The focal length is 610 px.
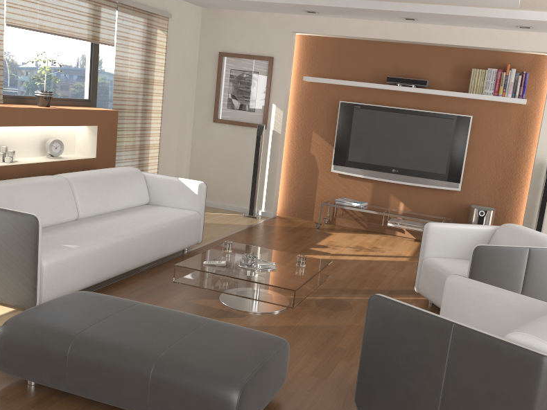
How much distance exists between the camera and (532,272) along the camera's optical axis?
4.42 m

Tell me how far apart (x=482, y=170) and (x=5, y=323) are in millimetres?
5643

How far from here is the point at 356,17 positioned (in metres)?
7.09

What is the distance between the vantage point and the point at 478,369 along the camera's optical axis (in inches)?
99.4

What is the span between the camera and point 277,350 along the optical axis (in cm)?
298

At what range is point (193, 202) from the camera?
19.2 feet

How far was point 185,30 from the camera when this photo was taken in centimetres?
757

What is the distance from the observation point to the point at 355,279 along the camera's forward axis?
5.47 metres

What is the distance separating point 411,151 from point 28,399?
5427 mm

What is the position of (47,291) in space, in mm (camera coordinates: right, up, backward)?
(-1430, -552, -3955)

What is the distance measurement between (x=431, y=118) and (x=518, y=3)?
2.21 meters

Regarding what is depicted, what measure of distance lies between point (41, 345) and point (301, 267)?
6.91 ft

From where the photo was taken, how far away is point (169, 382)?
2.67 meters

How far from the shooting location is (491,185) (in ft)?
23.3

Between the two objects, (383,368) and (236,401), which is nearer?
(236,401)

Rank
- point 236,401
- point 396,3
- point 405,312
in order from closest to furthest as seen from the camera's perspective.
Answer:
1. point 236,401
2. point 405,312
3. point 396,3

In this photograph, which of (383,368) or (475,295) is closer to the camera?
(383,368)

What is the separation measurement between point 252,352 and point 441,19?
15.9 feet

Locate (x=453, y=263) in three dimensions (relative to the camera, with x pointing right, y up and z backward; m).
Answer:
(1.43, -0.47, -4.83)

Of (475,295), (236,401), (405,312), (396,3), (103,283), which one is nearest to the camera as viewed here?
(236,401)

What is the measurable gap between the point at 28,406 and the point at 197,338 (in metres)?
0.82

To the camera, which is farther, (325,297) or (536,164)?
(536,164)

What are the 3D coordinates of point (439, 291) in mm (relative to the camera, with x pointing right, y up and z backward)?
(1278, -671, -4677)
